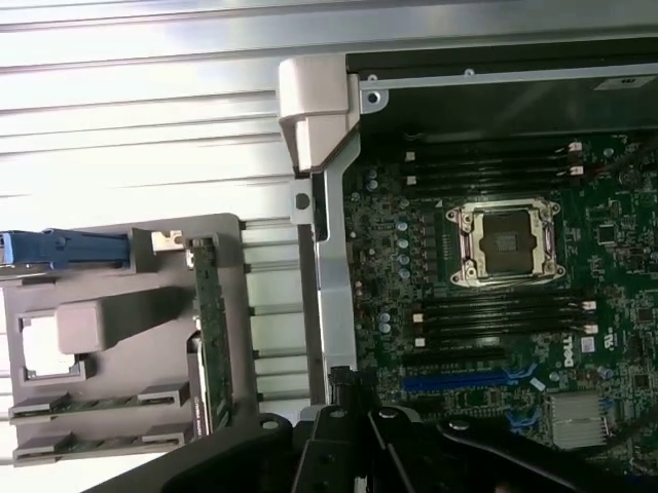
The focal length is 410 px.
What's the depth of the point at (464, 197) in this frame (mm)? The point at (464, 197) sits about 356 mm away.
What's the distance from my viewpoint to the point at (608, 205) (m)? I'd estimate 0.359 m.
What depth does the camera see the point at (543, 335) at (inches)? About 14.1 in.
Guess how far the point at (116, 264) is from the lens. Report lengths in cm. Around 31.6 cm.
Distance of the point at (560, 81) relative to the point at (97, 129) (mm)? About 376 mm.
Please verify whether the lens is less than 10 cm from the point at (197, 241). No.
